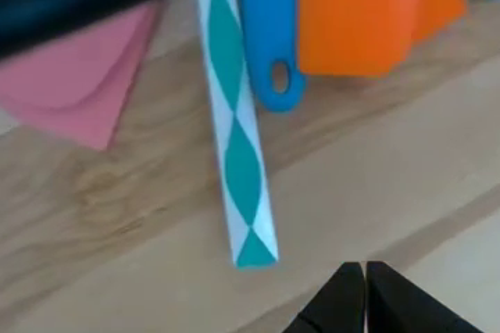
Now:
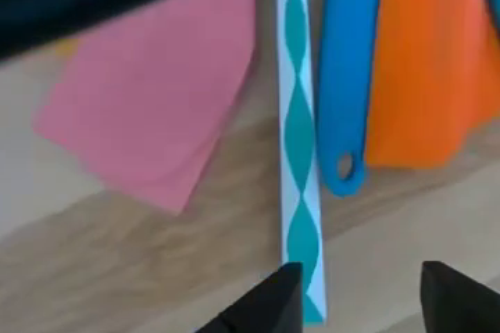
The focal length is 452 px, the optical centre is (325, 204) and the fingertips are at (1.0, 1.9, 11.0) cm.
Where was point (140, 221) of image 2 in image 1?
[63, 159]
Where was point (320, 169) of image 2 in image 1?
[252, 85]
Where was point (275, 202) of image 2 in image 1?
[209, 131]
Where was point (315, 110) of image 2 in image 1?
[241, 20]
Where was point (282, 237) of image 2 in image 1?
[220, 169]
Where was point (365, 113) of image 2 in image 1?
[295, 14]
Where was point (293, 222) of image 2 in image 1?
[229, 148]
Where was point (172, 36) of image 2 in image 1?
out of view
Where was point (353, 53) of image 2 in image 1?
out of view
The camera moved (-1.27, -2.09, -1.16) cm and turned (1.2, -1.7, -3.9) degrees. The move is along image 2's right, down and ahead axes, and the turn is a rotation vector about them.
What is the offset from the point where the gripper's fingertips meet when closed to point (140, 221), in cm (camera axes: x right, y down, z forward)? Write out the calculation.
Match in image 1: (63, 159)
Lens distortion: small
Corrected for the turn = (63, 159) rotated by (-1.2, 1.7, 3.9) degrees = (84, 152)
Shift in y = 152 - 221 = -69 px
Pixels from centre = 152 - 204 = -52 px
Depth = (focal length * move down - pixels from centre * move ahead) / shift = (452 * (-2.09) - (-52) * (-1.16)) / (-69) = (-944.68 - 60.32) / (-69) = -1005 / (-69) = 14.6 cm
Right of the camera = (x - centre x) * depth / focal length = (140 - 325) * 14.6 / 452 = -6.0 cm
Down from the camera = (y - centre y) * depth / focal length = (221 - 204) * 14.6 / 452 = 0.5 cm
From the fingertips = (right, down, depth) - fingertips = (-6.0, 0.5, 14.6) - (1.0, 1.9, 11.0) = (-7.0, -1.4, 3.6) cm
Between the fingers? no
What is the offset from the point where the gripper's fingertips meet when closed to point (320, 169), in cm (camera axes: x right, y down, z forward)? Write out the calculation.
Match in image 1: (252, 85)
Lens distortion: small
Corrected for the turn = (252, 85) rotated by (-1.2, 1.7, 3.9) degrees = (274, 91)
Shift in y = 91 - 169 = -78 px
Pixels from centre = 91 - 204 = -113 px
Depth = (focal length * move down - pixels from centre * move ahead) / shift = (452 * (-2.09) - (-113) * (-1.16)) / (-78) = (-944.68 - 131.08) / (-78) = -1075.76 / (-78) = 13.8 cm
Right of the camera = (x - centre x) * depth / focal length = (320 - 325) * 13.8 / 452 = -0.2 cm
Down from the camera = (y - centre y) * depth / focal length = (169 - 204) * 13.8 / 452 = -1.1 cm
From the fingertips = (right, down, depth) - fingertips = (-0.2, -1.1, 13.8) - (1.0, 1.9, 11.0) = (-1.2, -3.0, 2.8) cm
Between the fingers? no
